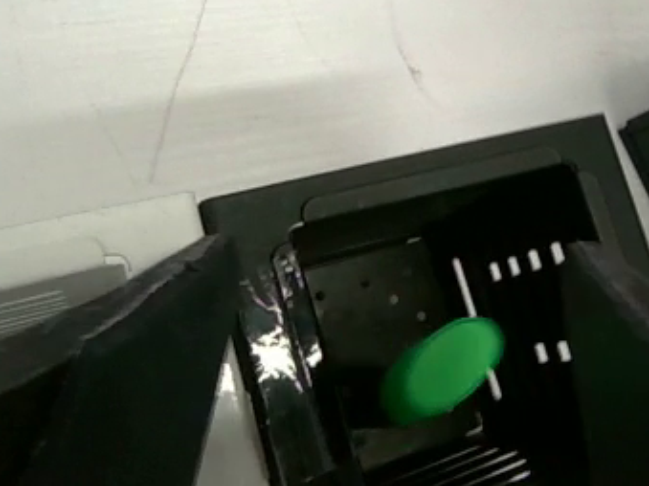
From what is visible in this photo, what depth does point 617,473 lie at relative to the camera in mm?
103

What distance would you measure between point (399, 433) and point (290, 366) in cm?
11.1

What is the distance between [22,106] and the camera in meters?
0.283

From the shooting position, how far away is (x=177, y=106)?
0.296 meters

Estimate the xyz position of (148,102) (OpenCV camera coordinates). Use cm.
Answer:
(-6.7, -5.4, 29.4)

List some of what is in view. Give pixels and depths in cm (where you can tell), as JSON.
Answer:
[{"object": "green disc", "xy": [441, 370]}, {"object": "black bin", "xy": [401, 184], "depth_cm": 17.2}]

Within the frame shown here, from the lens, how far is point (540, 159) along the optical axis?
182mm

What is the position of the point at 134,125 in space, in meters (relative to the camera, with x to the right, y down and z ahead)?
(-0.071, -0.045, 0.291)

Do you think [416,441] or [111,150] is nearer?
[416,441]

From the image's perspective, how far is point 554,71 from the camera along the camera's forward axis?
344 mm

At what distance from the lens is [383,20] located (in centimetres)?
32.6

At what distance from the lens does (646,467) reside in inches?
3.49

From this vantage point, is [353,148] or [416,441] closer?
[416,441]

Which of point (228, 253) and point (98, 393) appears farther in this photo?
point (228, 253)

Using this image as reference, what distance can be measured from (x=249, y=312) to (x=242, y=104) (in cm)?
16.0

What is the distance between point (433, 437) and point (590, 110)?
0.179m

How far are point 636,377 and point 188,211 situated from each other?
0.325 feet

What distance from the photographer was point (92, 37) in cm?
29.3
